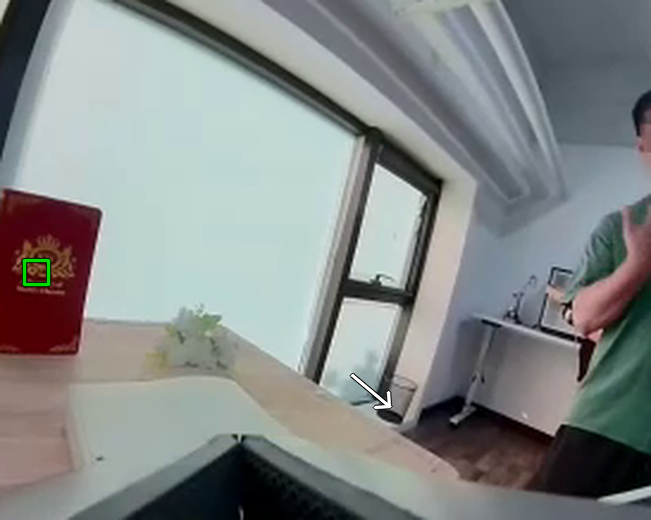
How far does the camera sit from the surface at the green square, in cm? 46 cm
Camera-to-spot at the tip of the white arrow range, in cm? 246 cm
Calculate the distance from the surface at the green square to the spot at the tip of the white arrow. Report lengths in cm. 242 cm
